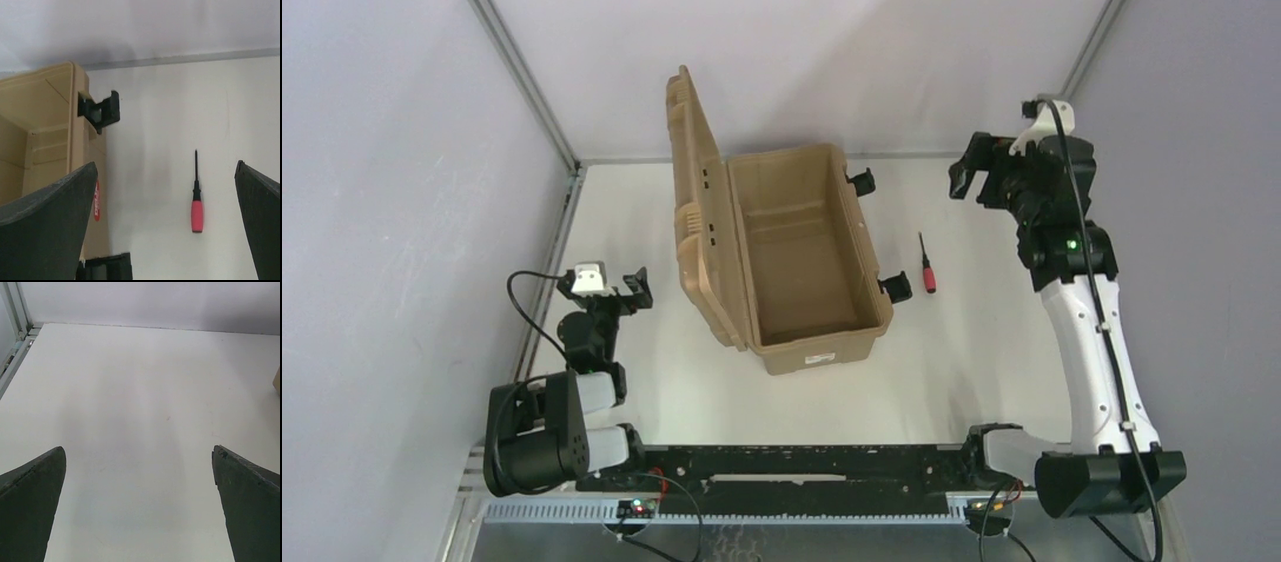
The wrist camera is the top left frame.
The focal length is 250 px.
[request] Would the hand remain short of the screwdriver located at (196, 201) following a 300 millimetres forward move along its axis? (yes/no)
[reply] no
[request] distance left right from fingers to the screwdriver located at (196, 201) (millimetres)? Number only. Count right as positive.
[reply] 54
